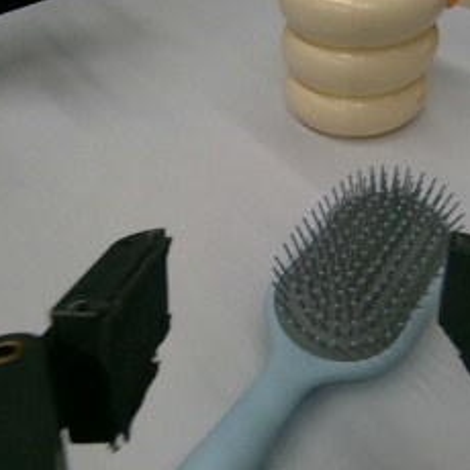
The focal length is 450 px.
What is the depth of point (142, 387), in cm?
8.0
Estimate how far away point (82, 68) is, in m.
0.415
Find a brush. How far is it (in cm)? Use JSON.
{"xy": [352, 295], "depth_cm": 20.1}
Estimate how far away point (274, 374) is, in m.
0.189
